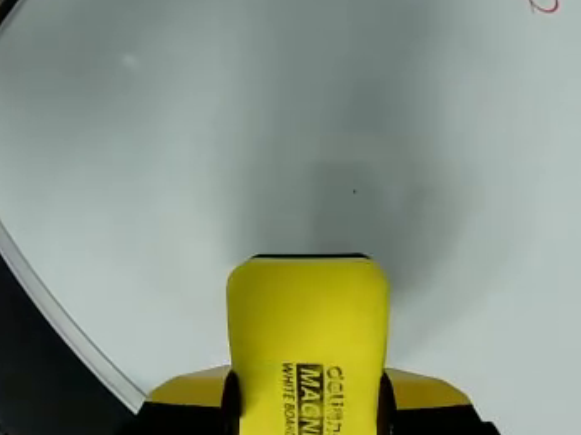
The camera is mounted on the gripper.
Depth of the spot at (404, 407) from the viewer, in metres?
0.075 metres
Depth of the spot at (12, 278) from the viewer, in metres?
0.182 metres
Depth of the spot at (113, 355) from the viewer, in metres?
0.174 metres
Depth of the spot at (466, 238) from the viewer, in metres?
0.156 metres
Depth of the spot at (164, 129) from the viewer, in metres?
0.171 metres
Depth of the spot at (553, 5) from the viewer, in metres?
0.148 metres
